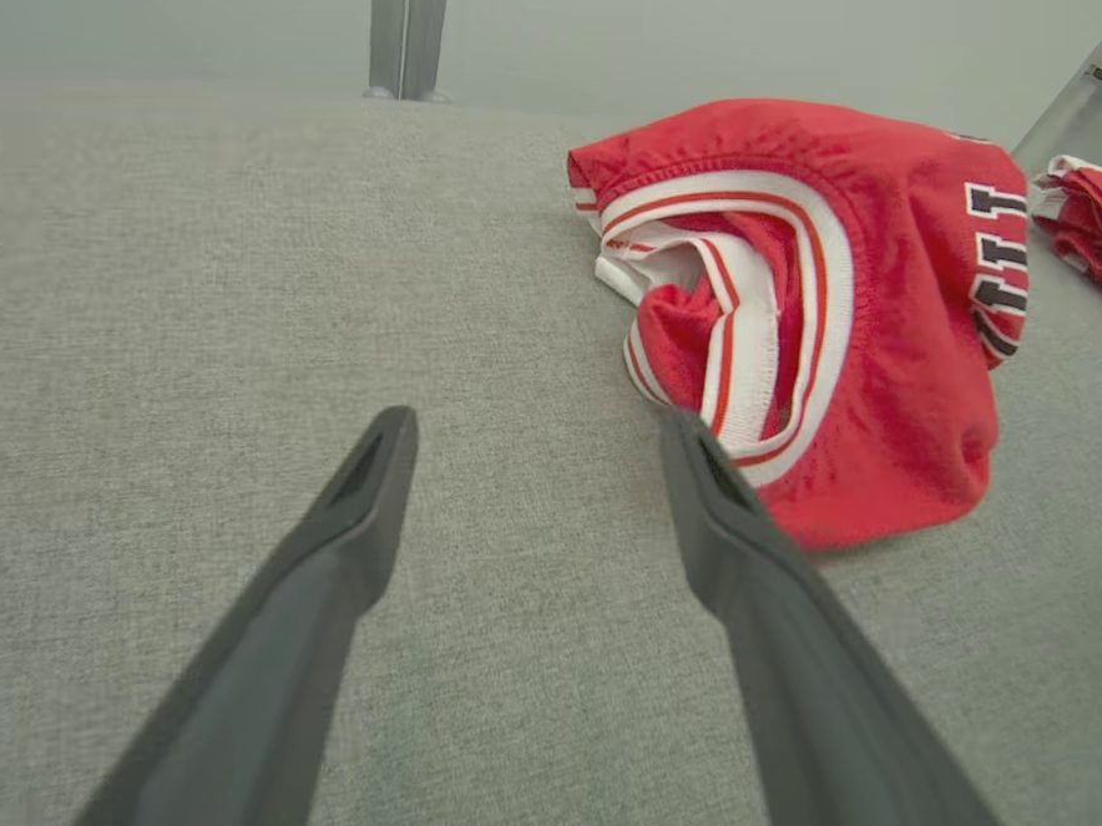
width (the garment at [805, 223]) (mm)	144
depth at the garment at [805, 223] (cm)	21.7
